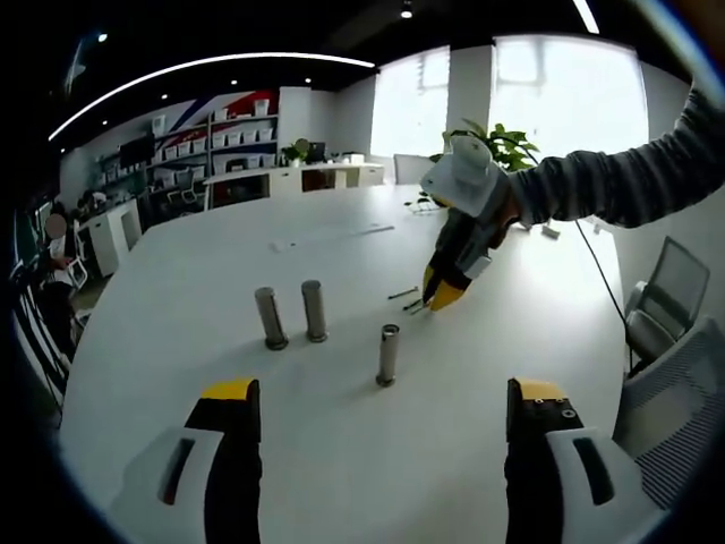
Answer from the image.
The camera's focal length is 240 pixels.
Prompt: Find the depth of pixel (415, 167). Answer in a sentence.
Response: Looking through the camera, pixel (415, 167) is about 1.66 m away.

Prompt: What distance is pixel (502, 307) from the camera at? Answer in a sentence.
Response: From the lens, pixel (502, 307) is about 0.31 m away.

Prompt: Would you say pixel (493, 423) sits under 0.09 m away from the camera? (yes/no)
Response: no

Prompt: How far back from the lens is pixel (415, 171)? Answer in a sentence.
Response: In this image, the depth of pixel (415, 171) is roughly 1.66 m.

